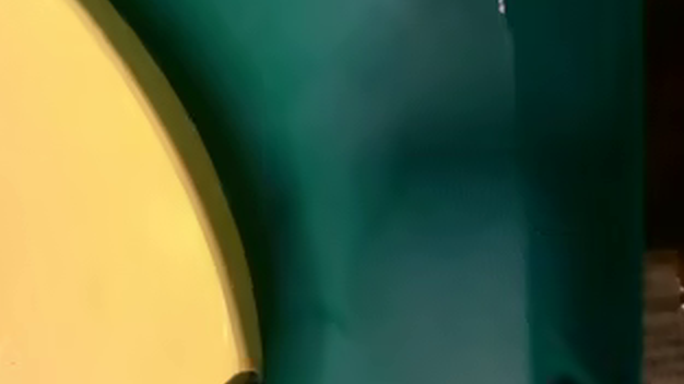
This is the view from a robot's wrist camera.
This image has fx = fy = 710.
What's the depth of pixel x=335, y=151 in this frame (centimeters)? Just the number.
11.4
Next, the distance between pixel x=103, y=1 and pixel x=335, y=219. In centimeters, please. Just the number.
5.0
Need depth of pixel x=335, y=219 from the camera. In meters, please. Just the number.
0.119
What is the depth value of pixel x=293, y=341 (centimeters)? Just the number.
13.0
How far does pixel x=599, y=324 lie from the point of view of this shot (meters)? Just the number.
0.112
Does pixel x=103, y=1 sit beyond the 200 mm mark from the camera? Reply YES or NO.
NO
